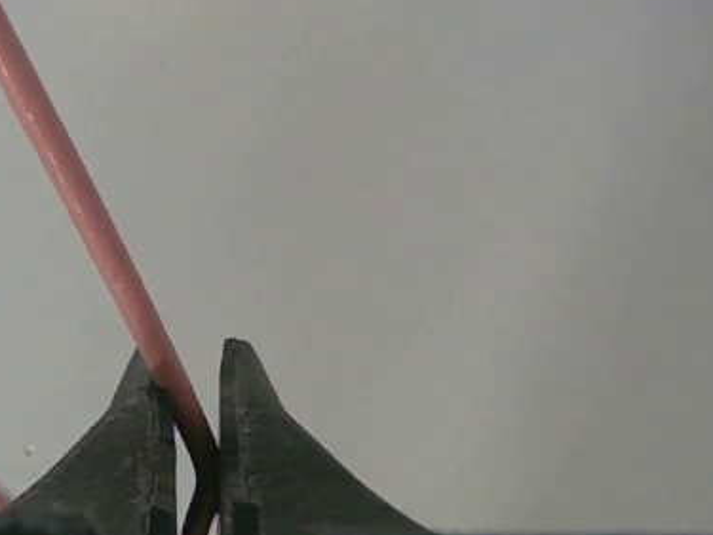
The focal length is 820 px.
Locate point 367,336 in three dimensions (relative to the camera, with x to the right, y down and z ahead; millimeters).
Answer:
(4, 31, 382)

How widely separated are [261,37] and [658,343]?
0.226m

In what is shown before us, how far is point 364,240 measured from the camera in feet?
1.261

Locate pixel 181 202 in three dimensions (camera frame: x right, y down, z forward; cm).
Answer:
(-8.4, -3.1, 38.4)

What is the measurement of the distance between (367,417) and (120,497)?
308mm

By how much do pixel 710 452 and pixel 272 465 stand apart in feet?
1.108

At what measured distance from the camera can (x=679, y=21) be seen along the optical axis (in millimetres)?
393

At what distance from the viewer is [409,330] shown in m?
0.382

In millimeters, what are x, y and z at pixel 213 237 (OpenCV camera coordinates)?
(-68, -14, 383)

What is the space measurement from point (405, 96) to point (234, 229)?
0.330 feet

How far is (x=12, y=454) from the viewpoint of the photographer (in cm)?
37.5

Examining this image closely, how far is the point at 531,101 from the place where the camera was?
39.0cm

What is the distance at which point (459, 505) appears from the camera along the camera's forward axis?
0.378 m

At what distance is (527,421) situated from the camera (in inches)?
14.98

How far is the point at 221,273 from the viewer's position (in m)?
0.382

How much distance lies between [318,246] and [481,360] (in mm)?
89

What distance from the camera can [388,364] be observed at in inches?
15.00

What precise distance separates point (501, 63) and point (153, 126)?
16.4 cm
